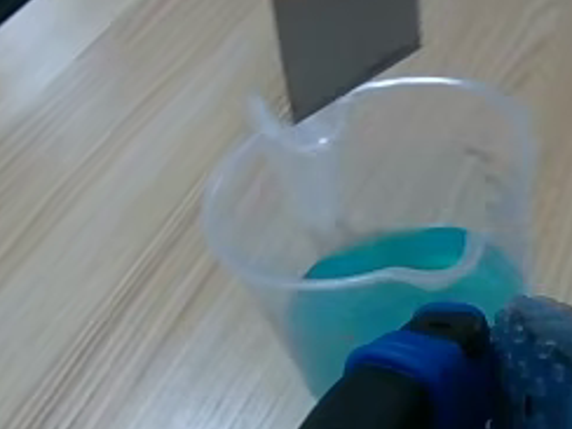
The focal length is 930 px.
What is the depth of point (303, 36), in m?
0.226
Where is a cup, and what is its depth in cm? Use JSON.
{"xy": [380, 207], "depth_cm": 31.8}
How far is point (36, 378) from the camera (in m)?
0.337
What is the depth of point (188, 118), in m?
0.441
